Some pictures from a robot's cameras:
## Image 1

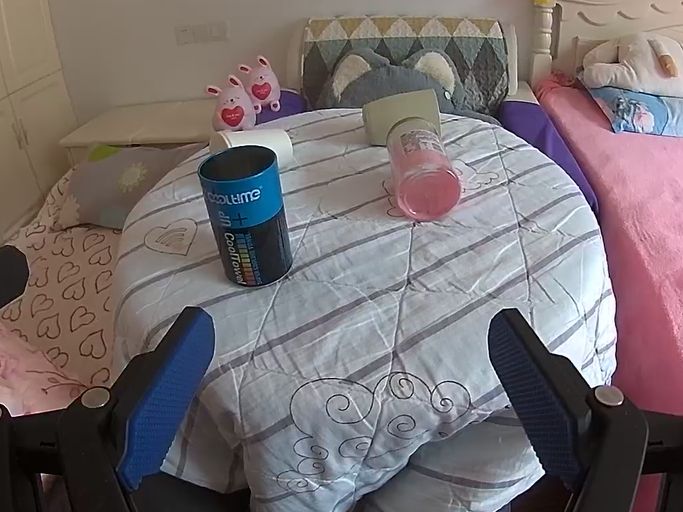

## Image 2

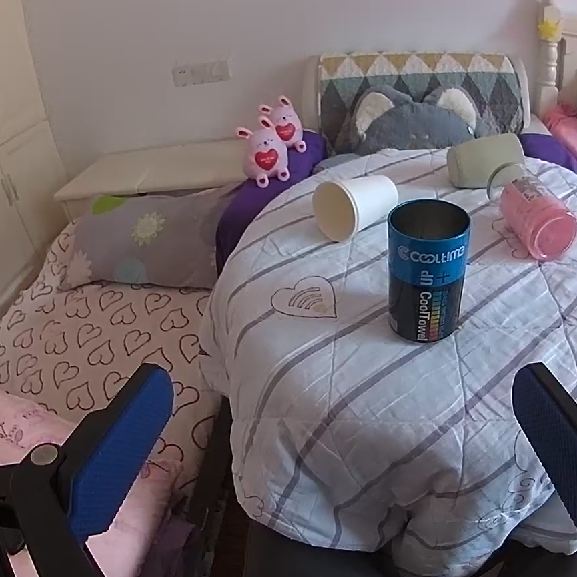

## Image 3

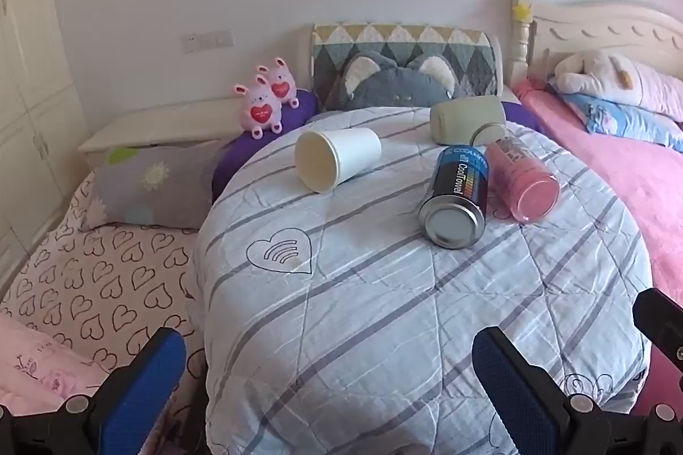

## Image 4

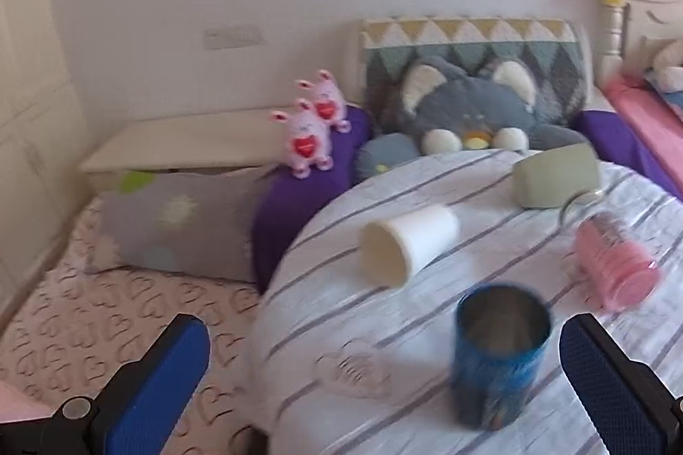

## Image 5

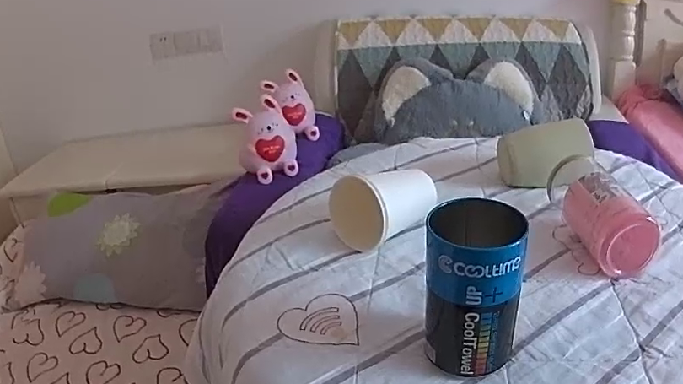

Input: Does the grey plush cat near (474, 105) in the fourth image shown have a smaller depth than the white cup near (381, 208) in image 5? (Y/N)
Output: N.
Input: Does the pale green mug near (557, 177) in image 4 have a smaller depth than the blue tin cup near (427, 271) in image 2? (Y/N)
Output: N.
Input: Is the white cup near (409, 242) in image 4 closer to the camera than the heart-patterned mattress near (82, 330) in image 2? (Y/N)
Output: Y.
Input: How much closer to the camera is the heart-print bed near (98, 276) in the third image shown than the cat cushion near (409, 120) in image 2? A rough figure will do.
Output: 21 cm.
